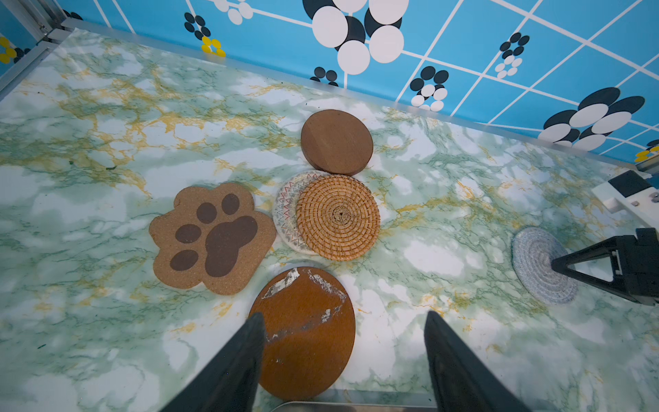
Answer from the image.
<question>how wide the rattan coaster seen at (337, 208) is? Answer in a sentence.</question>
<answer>To fit around the rattan coaster seen at (337, 208), the fingers should spread 4.1 inches.</answer>
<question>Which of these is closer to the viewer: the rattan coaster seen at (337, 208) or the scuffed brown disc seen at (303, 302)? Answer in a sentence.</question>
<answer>Of the rattan coaster seen at (337, 208) and the scuffed brown disc seen at (303, 302), the camera is closer to the scuffed brown disc.</answer>
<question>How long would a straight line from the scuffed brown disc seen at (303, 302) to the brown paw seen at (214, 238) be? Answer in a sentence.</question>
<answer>The distance of the scuffed brown disc seen at (303, 302) from the brown paw seen at (214, 238) is about 4.7 inches.</answer>
